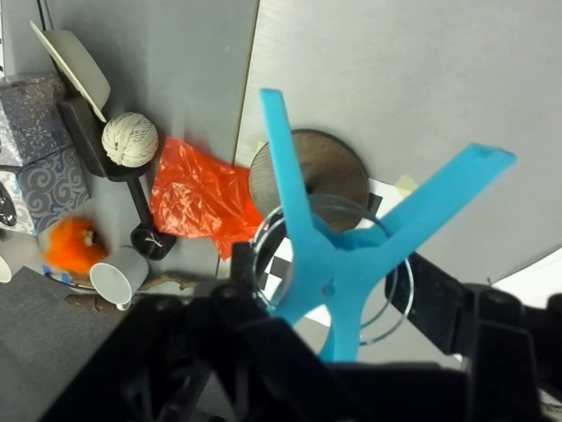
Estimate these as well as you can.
Considering only the image's vertical axis, to reach the orange-red bag at pixel (202, 204), which way does the twine ball need to move?
=> down
Estimate the width of the twine ball: is it below 5 cm? Return a boolean.
=> false
